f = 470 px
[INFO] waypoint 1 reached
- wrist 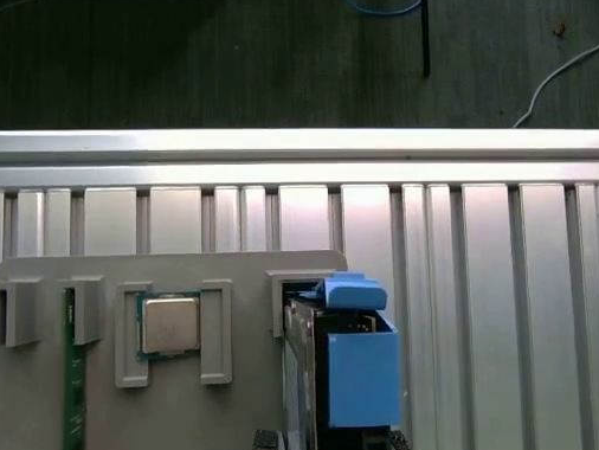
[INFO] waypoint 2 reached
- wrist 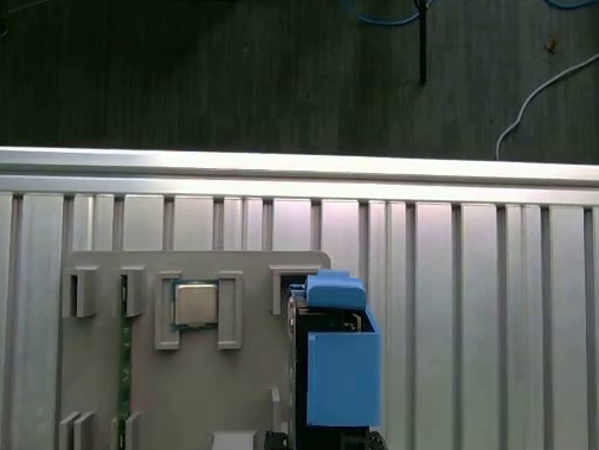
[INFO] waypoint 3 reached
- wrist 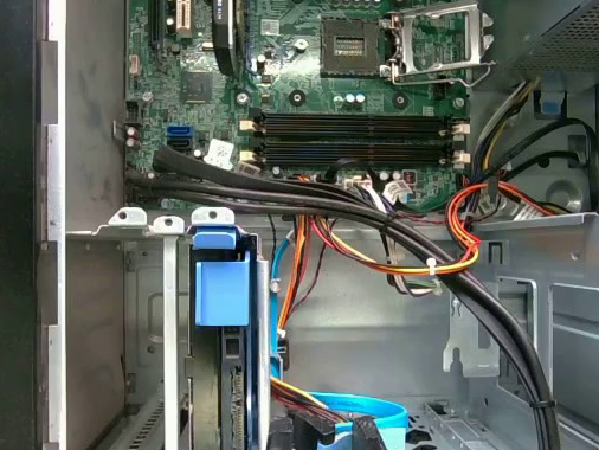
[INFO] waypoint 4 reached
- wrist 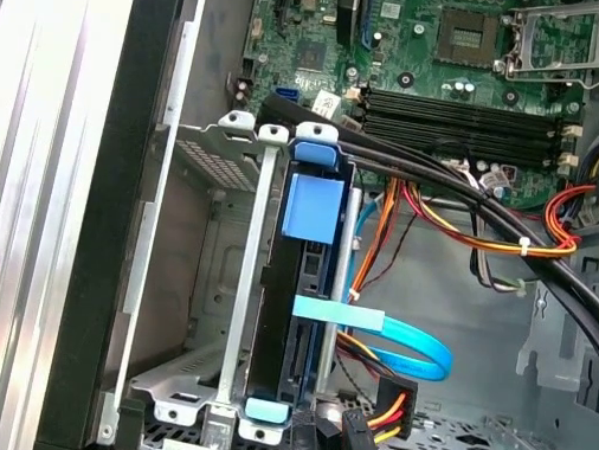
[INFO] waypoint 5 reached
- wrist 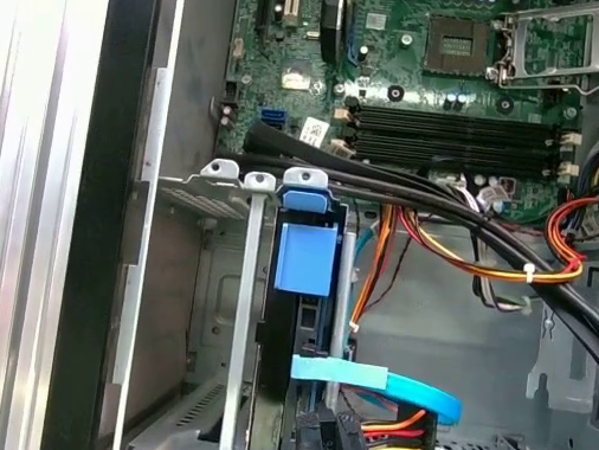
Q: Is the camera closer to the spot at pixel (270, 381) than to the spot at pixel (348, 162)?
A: Yes
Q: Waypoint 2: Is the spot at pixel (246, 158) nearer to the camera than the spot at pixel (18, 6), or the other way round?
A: The spot at pixel (246, 158)
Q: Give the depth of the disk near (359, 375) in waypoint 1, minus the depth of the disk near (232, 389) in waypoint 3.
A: -6.5 cm
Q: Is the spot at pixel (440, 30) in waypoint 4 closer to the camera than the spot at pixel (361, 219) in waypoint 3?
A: No
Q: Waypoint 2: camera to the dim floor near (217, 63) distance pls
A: 121.9 cm
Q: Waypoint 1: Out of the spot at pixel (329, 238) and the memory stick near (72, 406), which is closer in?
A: The memory stick near (72, 406)
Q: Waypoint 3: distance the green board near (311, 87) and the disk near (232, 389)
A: 22.5 cm
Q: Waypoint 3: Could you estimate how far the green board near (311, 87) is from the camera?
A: 33.9 cm
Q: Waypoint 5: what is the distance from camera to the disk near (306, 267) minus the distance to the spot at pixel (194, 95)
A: -10.3 cm
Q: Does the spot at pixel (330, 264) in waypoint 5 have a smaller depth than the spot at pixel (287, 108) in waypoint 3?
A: Yes
